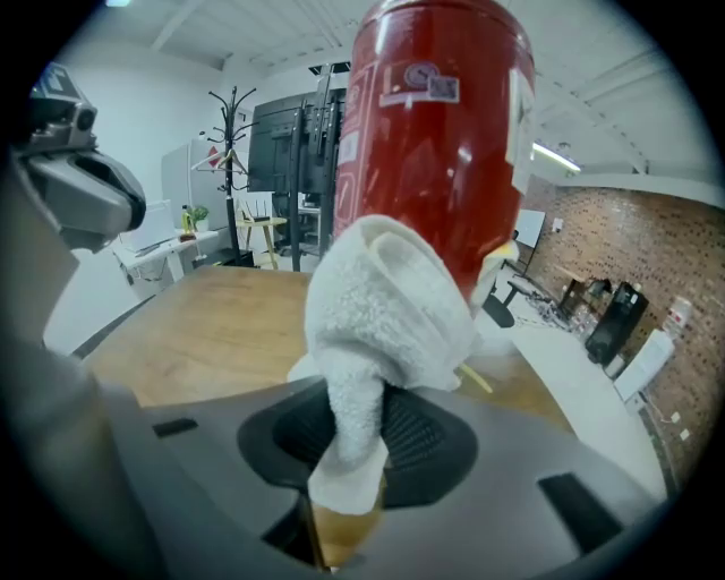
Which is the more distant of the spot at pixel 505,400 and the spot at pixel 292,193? spot at pixel 292,193
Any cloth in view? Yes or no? Yes
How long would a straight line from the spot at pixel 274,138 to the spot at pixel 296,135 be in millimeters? 241
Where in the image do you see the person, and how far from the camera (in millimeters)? Can't see any person
